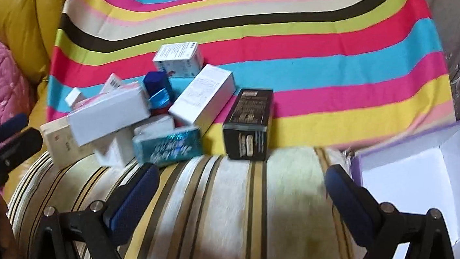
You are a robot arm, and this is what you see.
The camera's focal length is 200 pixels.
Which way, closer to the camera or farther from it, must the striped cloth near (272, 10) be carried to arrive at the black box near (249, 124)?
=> Closer
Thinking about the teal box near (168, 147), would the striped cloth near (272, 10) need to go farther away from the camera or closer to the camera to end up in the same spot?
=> Closer
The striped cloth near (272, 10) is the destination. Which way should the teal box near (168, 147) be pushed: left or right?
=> Right
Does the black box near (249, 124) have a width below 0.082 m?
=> Yes
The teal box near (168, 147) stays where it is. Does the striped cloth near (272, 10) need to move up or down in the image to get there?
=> Down
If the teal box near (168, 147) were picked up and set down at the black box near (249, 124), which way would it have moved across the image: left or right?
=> Right
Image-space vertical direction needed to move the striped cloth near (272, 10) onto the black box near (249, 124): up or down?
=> Down
